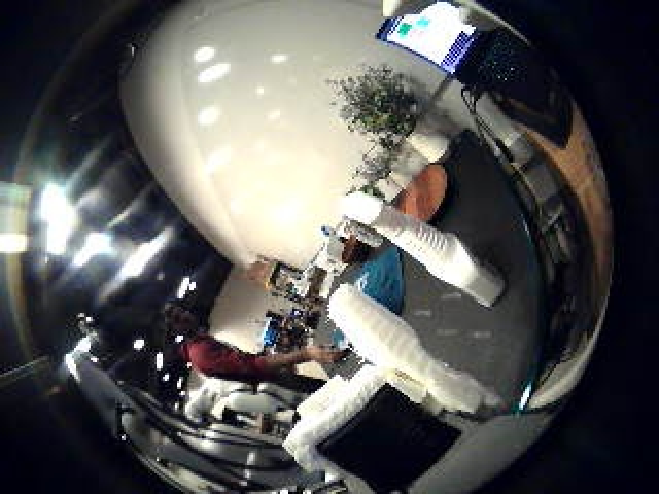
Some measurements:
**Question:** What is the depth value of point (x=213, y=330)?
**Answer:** 13.7ft

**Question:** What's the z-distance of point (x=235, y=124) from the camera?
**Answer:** 2.3ft

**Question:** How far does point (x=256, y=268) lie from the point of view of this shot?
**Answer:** 8.5ft

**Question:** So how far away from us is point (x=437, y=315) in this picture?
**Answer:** 0.9ft

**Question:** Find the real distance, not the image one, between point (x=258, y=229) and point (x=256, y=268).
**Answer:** 3.3ft

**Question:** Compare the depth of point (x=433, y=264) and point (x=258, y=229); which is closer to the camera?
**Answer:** Point (x=433, y=264)

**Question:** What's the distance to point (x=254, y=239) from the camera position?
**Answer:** 7.4ft

